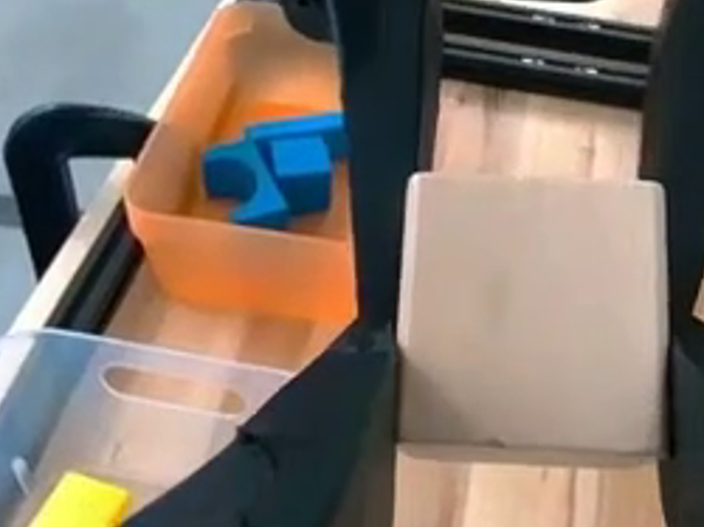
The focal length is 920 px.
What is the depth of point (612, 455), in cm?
9.7
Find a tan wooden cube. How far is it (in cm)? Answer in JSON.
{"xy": [533, 286], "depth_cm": 10.0}
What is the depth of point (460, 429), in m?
0.096
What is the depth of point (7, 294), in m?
1.548
